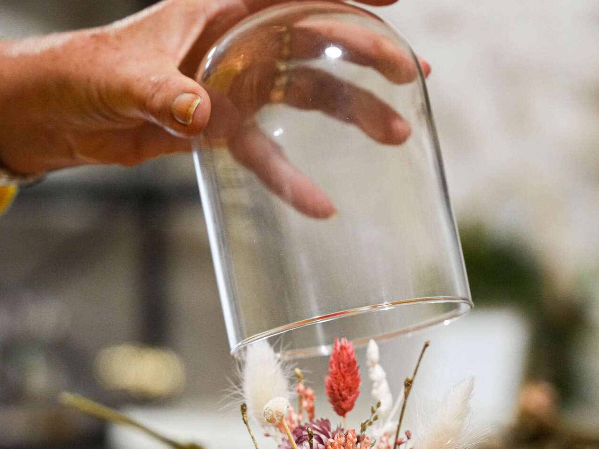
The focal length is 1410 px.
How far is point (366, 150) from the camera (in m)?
0.550
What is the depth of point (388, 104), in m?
0.558
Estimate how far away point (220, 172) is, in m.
0.567
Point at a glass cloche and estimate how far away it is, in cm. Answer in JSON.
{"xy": [325, 183], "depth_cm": 55.0}
